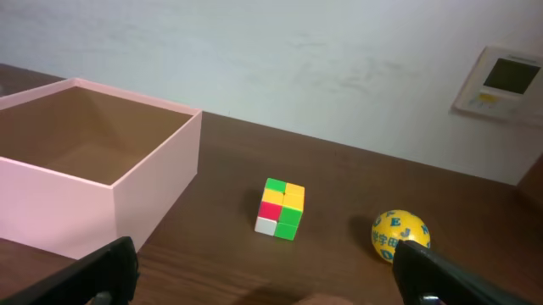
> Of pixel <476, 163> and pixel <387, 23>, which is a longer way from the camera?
Pixel <476, 163>
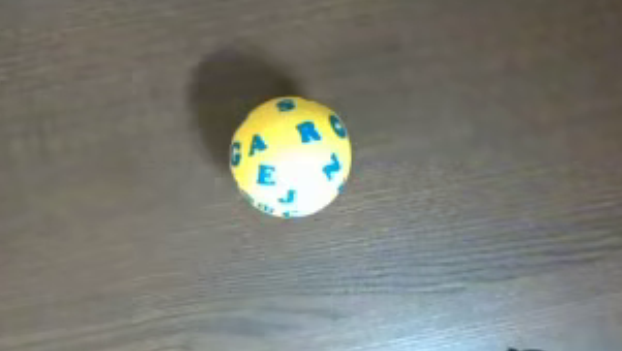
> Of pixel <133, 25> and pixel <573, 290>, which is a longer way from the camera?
Pixel <573, 290>
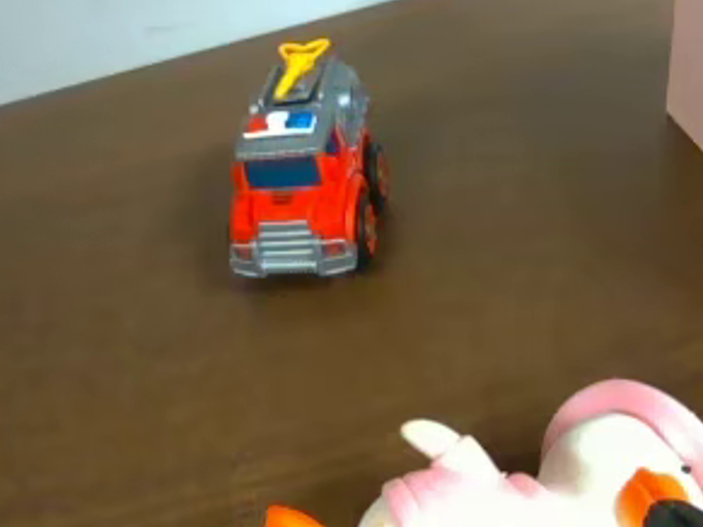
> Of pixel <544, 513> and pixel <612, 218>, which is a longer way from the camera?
Pixel <612, 218>
